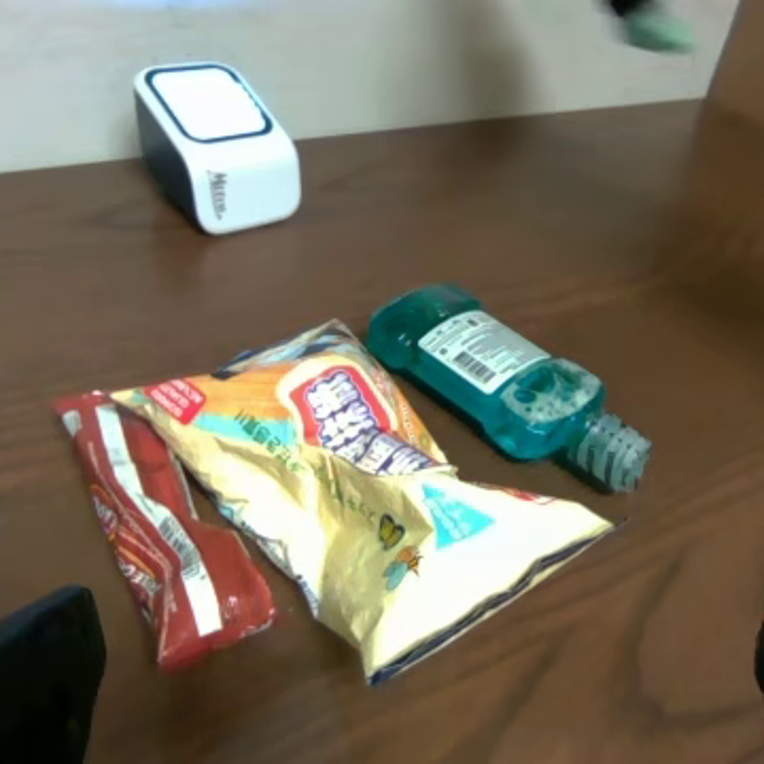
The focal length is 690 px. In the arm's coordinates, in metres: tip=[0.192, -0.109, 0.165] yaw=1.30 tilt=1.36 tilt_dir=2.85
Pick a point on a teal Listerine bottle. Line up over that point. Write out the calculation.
Teal Listerine bottle: at (521, 391)
Where the gripper would land: below the image
Gap right in the image ≈ 0.069 m
Gap up in the image ≈ 0.232 m
Image right, in the arm's axes = (cos(yaw), sin(yaw)) = (cos(1.30), sin(1.30)) = (0.267, 0.964)
Image up, in the arm's axes = (-sin(yaw), cos(yaw)) = (-0.964, 0.267)
Move = gap right · image right + gap up · image up = 0.069 · (0.267, 0.964) + 0.232 · (-0.964, 0.267) = (-0.205, 0.128) m
New position = tip + move = (0.192, -0.109) + (-0.205, 0.128) = (-0.013, 0.019) m
Length of the move = √((-0.205)² + 0.128²) = 0.242 m
Already lined up (within 0.02 m)? 0.242 ≥ 0.02, so no
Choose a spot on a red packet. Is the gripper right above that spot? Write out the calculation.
Red packet: at (200, 591)
Where the gripper would land: below the image
Gap right in the image ≈ -0.064 m
Gap up in the image ≈ 0.099 m
Image right, in the arm's axes = (cos(yaw), sin(yaw)) = (cos(1.30), sin(1.30)) = (0.267, 0.964)
Image up, in the arm's axes = (-sin(yaw), cos(yaw)) = (-0.964, 0.267)
Move = gap right · image right + gap up · image up = -0.064 · (0.267, 0.964) + 0.099 · (-0.964, 0.267) = (-0.113, -0.035) m
New position = tip + move = (0.192, -0.109) + (-0.113, -0.035) = (0.079, -0.144) m
Length of the move = √((-0.113)² + (-0.035)²) = 0.118 m
Lined up (within 0.02 m)? 0.118 ≥ 0.02, so no
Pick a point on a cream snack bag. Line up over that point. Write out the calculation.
Cream snack bag: at (412, 548)
Where the gripper would land: below the image
Gap right in the image ≈ 0.011 m
Gap up in the image ≈ 0.102 m
Image right, in the arm's axes = (cos(yaw), sin(yaw)) = (cos(1.30), sin(1.30)) = (0.267, 0.964)
Image up, in the arm's axes = (-sin(yaw), cos(yaw)) = (-0.964, 0.267)
Move = gap right · image right + gap up · image up = 0.011 · (0.267, 0.964) + 0.102 · (-0.964, 0.267) = (-0.095, 0.038) m
New position = tip + move = (0.192, -0.109) + (-0.095, 0.038) = (0.097, -0.071) m
Length of the move = √((-0.095)² + 0.038²) = 0.102 m
Already lined up (within 0.02 m)? 0.102 ≥ 0.02, so no
